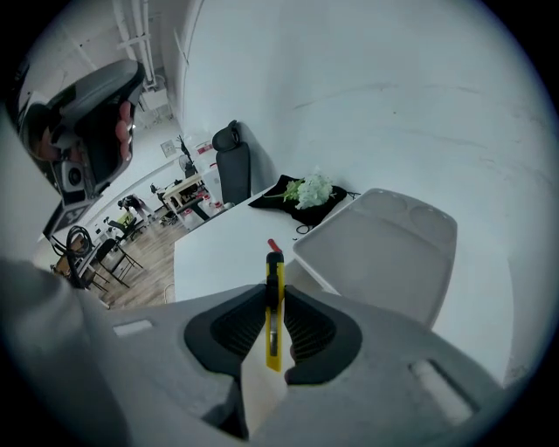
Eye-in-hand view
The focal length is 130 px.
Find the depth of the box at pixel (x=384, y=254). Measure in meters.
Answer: 0.170 m
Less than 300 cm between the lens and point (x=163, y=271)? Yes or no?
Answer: yes
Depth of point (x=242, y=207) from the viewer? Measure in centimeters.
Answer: 54.6 cm
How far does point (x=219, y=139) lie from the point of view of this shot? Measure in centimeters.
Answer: 82.7 cm
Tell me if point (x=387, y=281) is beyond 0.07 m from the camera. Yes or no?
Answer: yes
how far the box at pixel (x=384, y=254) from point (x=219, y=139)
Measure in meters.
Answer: 1.088 m
